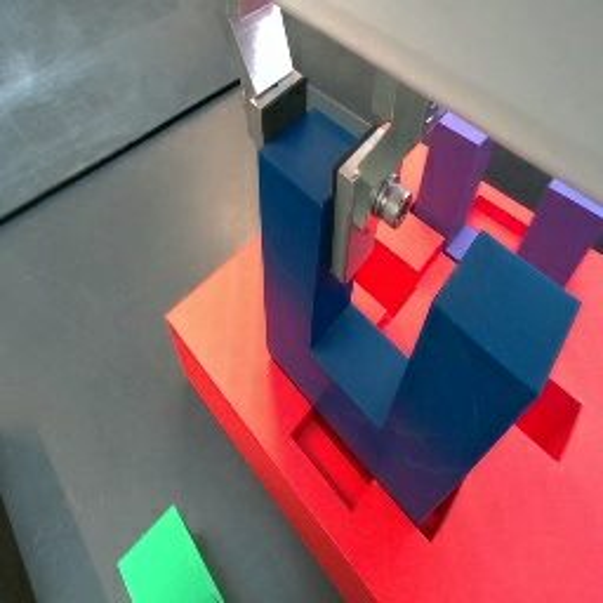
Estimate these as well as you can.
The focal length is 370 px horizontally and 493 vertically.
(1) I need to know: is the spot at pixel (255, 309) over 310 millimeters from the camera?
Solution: no
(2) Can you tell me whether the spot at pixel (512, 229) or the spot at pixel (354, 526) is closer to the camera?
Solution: the spot at pixel (354, 526)
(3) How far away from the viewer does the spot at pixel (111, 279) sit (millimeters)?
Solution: 309 millimeters
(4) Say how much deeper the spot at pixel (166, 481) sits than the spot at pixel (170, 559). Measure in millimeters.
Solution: 61 millimeters
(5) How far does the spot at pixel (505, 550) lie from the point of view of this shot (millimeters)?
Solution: 160 millimeters
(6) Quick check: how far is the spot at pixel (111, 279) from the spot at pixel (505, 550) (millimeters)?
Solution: 304 millimeters
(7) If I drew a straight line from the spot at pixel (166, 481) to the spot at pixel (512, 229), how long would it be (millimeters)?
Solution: 274 millimeters
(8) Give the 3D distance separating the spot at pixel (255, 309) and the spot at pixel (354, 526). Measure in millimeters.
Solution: 107 millimeters
